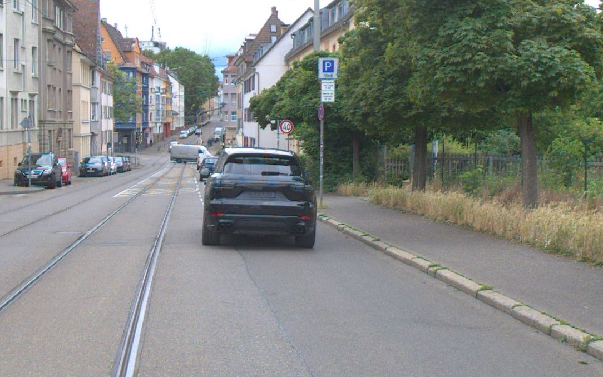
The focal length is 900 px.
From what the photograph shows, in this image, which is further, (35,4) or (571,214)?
(35,4)

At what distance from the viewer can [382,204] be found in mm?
26828

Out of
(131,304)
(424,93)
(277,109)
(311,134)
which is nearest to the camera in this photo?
(131,304)

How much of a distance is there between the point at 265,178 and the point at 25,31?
149ft

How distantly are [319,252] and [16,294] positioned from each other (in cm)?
606

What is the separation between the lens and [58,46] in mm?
72366

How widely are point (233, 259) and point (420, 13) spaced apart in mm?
6799

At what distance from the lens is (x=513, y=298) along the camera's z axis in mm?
9979

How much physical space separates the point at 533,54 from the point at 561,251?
129 inches

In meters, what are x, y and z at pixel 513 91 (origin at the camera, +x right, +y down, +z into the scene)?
(3.61, -1.58, 15.47)

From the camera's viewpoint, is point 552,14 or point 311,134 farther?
point 311,134

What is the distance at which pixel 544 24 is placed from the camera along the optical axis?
53.6 ft

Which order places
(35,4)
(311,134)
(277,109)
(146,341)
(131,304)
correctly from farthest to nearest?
(35,4) > (277,109) > (311,134) > (131,304) > (146,341)

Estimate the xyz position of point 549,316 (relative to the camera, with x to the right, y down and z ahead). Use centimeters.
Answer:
(243, 119, 899)

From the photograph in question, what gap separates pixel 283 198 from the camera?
48.2ft

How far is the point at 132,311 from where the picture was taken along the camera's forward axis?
883cm

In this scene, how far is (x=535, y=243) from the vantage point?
1504 cm

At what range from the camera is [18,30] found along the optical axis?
51.1m

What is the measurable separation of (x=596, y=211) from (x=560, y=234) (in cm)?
140

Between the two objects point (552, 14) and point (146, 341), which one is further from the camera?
point (552, 14)

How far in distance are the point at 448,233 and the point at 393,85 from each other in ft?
18.3

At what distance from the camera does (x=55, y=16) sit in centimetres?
7146

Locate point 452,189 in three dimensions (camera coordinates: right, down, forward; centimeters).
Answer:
(401, 1, 2415)
